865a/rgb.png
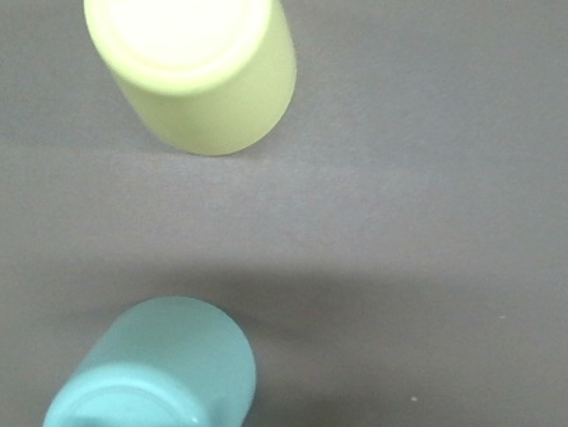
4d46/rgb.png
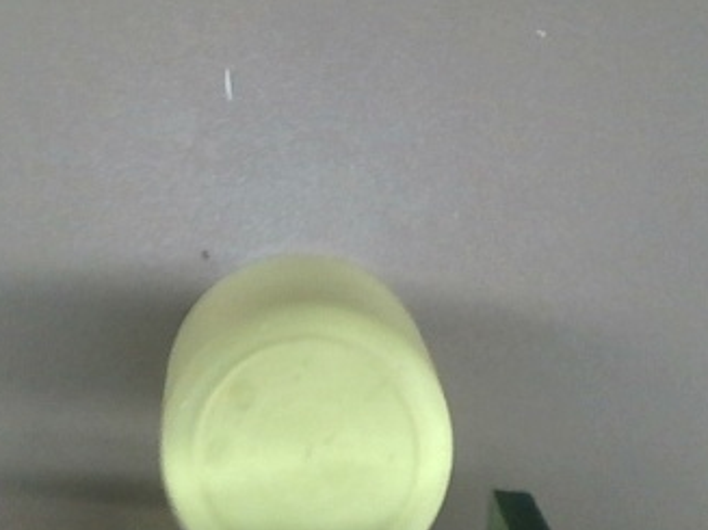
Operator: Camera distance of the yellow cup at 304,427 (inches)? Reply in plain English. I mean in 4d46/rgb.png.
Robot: From where the picture was taken, the yellow cup at 304,427 is about 6.3 in away.
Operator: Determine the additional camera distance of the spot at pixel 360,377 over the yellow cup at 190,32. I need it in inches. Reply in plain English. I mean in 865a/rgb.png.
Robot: The distance from the camera to the spot at pixel 360,377 exceeds that to the yellow cup at 190,32 by 3.3 in.
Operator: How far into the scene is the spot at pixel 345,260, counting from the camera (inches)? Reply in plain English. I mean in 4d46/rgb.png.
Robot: In camera coordinates, the spot at pixel 345,260 has a depth of 9.7 in.
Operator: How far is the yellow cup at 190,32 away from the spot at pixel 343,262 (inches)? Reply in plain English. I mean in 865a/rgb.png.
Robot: The direct distance between the yellow cup at 190,32 and the spot at pixel 343,262 works out to 4.9 in.
